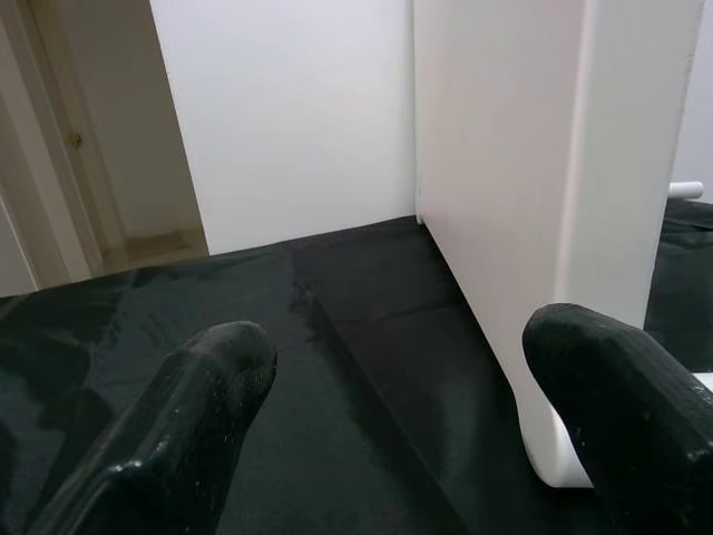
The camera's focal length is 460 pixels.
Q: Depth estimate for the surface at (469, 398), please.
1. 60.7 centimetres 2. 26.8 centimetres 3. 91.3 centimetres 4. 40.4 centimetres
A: 2.
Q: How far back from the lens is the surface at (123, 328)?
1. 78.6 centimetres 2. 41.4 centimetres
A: 2.
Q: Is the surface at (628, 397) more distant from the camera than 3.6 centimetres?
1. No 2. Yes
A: 2.
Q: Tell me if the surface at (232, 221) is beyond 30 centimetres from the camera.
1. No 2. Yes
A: 2.
